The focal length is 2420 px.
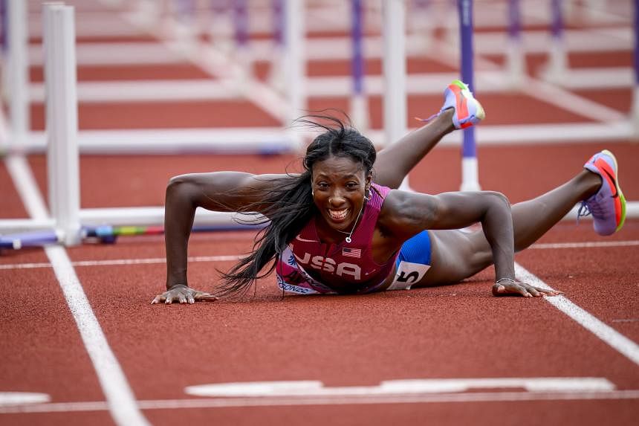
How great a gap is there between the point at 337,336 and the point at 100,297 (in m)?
2.29

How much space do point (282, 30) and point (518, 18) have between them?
200 inches

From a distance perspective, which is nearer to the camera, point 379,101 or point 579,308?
point 579,308

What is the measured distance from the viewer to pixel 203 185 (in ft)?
34.8

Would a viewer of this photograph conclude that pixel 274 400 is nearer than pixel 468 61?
Yes

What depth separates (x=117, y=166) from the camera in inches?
835

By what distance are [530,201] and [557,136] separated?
10309mm

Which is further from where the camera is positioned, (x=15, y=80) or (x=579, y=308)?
(x=15, y=80)

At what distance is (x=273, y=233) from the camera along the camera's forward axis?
10.4 meters

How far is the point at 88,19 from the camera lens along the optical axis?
46.7m

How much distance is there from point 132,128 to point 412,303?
15350 millimetres

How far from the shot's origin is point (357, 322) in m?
9.69

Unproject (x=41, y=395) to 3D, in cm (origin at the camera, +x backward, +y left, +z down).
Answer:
(-789, 91, 59)

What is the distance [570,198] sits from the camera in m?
11.5

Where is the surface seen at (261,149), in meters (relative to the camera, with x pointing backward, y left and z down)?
(-21.03, 0.51, -0.55)

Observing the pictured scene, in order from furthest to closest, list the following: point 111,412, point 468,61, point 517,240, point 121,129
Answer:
point 121,129 > point 468,61 > point 517,240 > point 111,412

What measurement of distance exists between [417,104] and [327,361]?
19.3m

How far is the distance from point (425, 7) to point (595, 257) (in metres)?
24.7

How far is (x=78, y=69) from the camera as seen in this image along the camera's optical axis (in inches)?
1401

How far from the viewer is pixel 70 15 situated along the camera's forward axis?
13.7 m

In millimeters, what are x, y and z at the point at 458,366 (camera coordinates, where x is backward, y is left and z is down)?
(-8297, -479, 528)

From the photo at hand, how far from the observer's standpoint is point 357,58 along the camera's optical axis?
69.7 ft

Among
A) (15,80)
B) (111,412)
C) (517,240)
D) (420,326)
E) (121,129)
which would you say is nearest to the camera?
(111,412)
